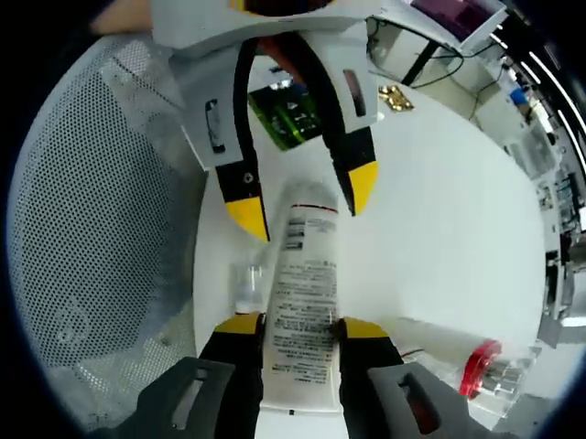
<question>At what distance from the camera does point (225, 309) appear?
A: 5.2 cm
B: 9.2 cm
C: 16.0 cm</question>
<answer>C</answer>
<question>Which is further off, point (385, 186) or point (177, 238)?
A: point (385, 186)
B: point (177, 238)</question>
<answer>A</answer>
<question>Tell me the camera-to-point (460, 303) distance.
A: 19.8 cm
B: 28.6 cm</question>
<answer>A</answer>
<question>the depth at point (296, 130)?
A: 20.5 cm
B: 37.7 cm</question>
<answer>A</answer>
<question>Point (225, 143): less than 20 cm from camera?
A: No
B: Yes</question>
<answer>B</answer>
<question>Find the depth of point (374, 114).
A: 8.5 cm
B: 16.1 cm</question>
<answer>A</answer>
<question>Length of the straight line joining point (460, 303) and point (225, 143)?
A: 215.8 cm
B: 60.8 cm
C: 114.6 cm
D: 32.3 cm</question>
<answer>D</answer>
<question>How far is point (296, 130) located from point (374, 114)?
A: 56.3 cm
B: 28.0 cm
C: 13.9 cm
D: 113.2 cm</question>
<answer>C</answer>
